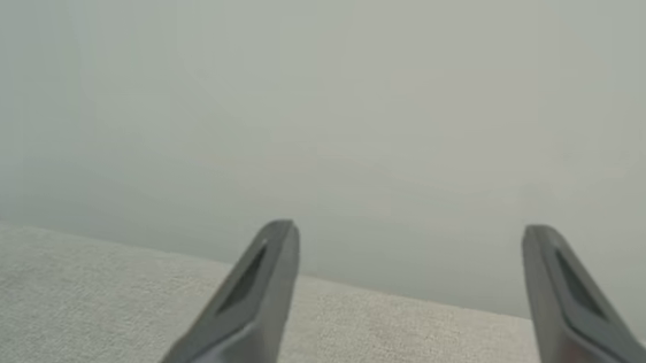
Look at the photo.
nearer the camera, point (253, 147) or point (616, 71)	point (616, 71)
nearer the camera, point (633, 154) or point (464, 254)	point (633, 154)
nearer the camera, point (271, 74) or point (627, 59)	point (627, 59)
